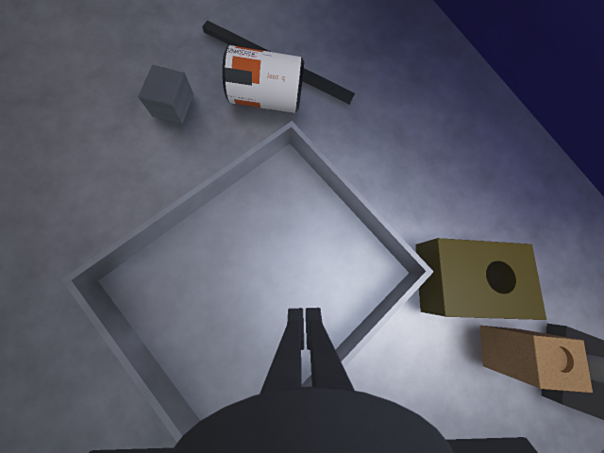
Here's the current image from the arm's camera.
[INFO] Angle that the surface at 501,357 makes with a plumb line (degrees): 0
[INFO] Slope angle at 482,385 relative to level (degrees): 0
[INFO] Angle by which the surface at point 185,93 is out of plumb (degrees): 0
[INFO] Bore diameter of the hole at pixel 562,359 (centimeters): 2.7
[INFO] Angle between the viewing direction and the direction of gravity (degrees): 15
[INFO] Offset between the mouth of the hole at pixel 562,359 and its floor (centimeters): 0.6
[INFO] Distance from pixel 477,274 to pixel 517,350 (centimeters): 9.7
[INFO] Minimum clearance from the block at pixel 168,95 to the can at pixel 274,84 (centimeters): 5.9
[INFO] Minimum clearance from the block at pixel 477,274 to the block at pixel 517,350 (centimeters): 1.5
